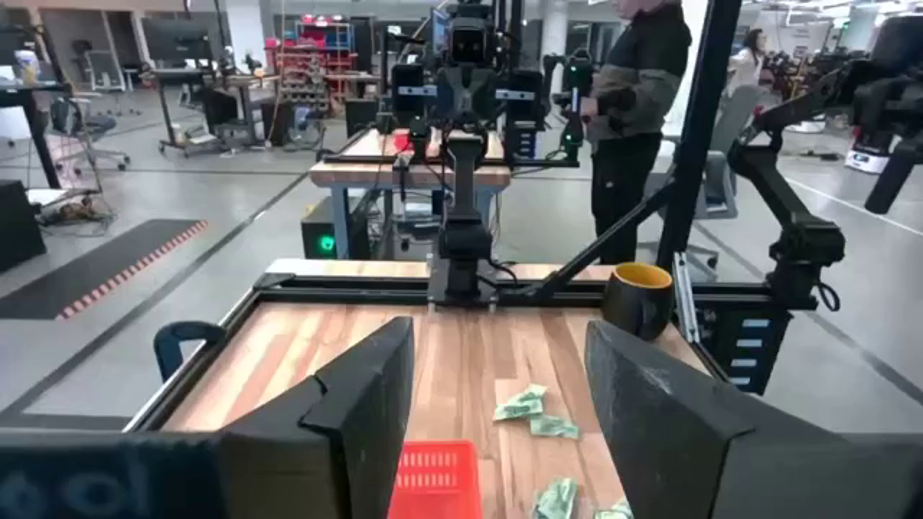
Query: What translation, sideways and vertical only, points the jaws at the orange bin at (x=437, y=492)?
Result: Left: 38 mm and down: 311 mm.
Query: How far forward until the jaws are level with the orange bin at (x=437, y=492)?
Result: ~257 mm.
